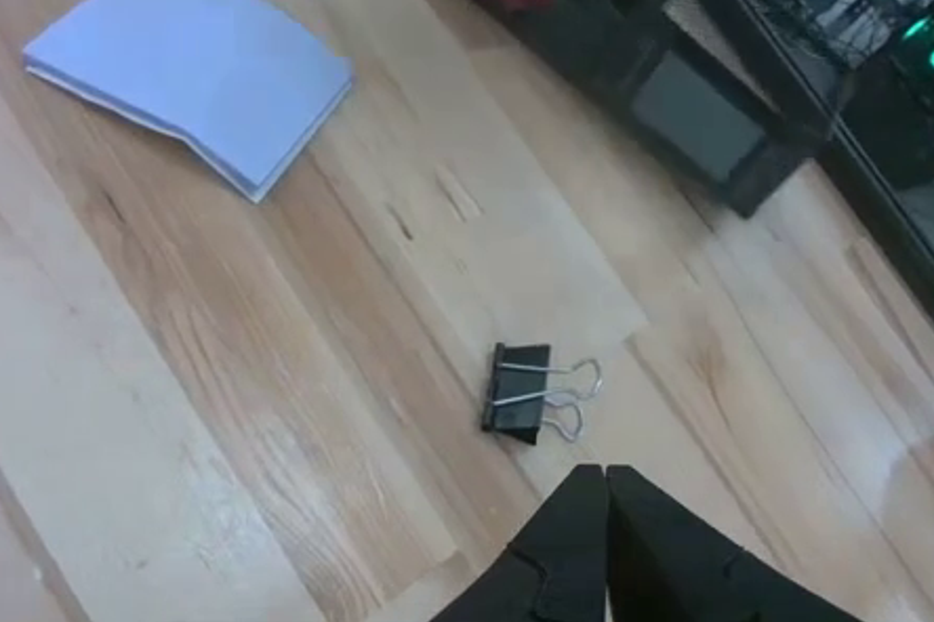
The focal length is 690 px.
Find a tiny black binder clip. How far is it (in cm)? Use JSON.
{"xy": [520, 398], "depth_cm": 22.8}
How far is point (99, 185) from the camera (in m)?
0.198
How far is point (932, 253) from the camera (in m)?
0.429
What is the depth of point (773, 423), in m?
0.309
